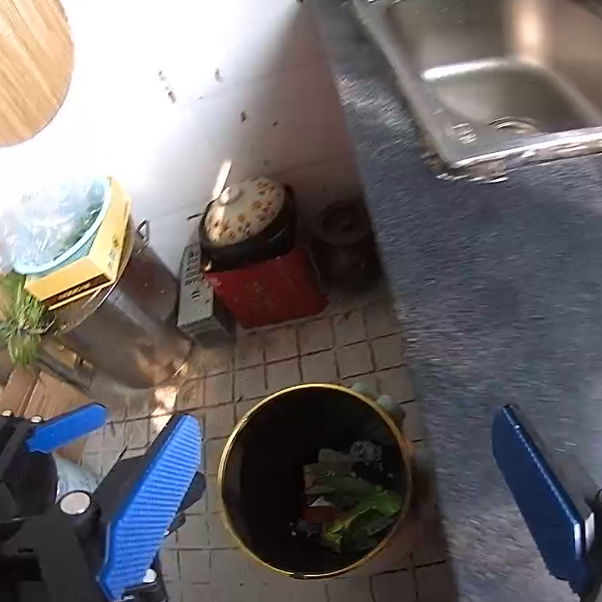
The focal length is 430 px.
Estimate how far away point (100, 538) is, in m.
0.06
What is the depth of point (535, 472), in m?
0.09
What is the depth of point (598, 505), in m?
0.07
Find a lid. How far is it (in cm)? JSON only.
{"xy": [247, 206], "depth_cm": 99.7}
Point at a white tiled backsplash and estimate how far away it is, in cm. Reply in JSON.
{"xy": [185, 28], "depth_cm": 73.5}
